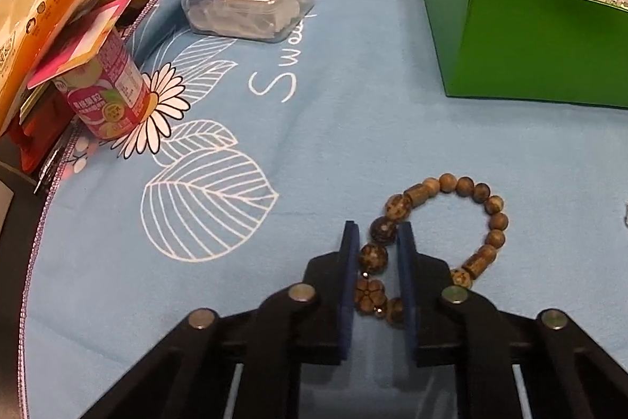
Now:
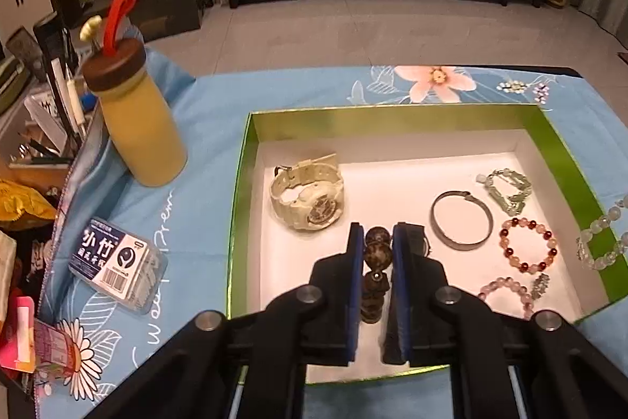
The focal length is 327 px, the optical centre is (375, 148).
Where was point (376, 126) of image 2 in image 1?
out of view
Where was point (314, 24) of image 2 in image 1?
out of view
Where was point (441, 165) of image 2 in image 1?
out of view
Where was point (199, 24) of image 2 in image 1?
out of view
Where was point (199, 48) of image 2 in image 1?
out of view
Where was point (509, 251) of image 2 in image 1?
out of view
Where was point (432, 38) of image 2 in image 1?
out of view
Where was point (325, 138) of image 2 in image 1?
out of view
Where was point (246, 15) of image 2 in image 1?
out of view
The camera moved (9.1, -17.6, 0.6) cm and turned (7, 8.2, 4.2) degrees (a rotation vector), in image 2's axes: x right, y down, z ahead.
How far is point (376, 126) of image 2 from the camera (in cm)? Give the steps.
Match in image 1: out of view, so can't triangulate
Estimated depth ≈ 28.6 cm
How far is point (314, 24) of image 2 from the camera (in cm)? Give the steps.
Match in image 1: out of view, so can't triangulate
Estimated depth ≈ 144.2 cm
